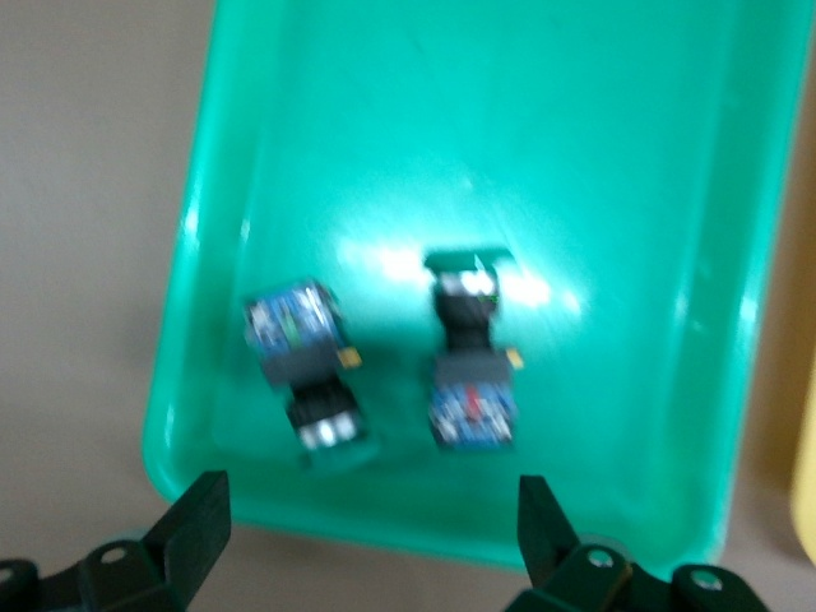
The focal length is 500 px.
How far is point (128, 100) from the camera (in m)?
0.23
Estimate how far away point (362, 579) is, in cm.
23.5
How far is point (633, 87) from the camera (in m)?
0.23
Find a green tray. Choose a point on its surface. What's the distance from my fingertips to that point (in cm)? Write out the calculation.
Where the fingertips would meet: pixel (378, 487), depth ≈ 16.4 cm
Green tray: pixel (599, 139), depth ≈ 23.3 cm
Ahead = object depth - fingertip depth = 23.3 - 16.4 = 6.9 cm
Right of the fingertips ≈ 10.0 cm
Down from the fingertips ≈ -14.0 cm
Straight-line distance = √(ahead² + right² + down²) = √(6.9² + 10.0² + (-14.0)²) = 18.5 cm
